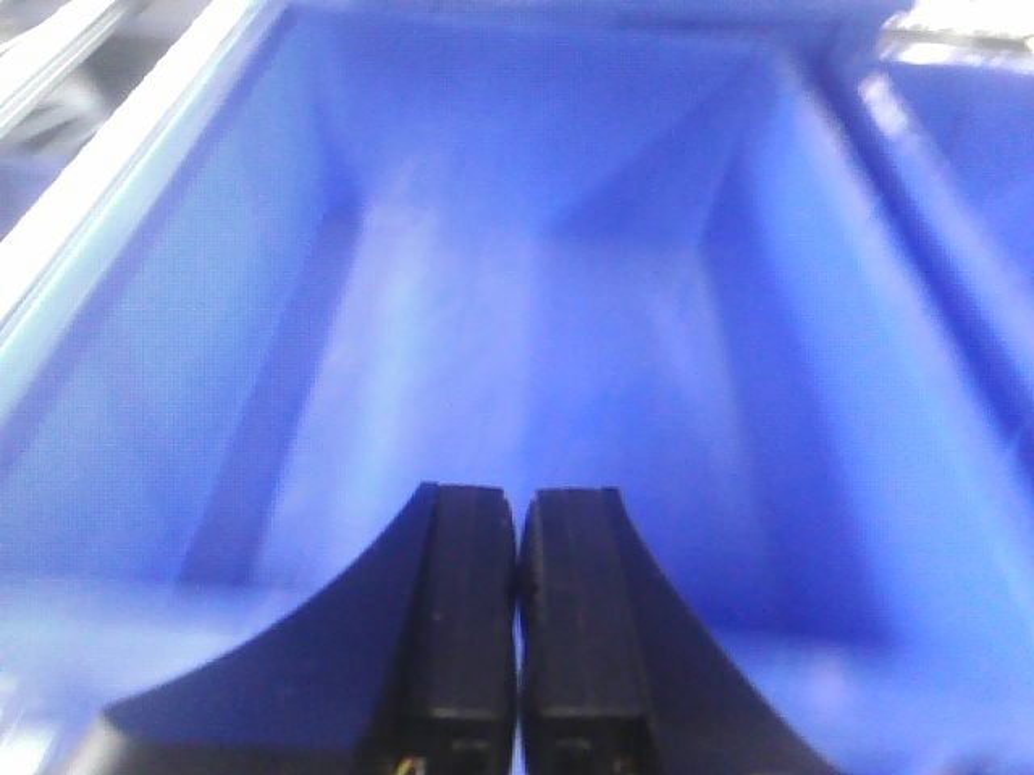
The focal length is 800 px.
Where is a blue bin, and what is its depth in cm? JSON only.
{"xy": [514, 257], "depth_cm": 61.6}
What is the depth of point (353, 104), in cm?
57.8
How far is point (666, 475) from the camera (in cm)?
47.2
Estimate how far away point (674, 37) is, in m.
0.541
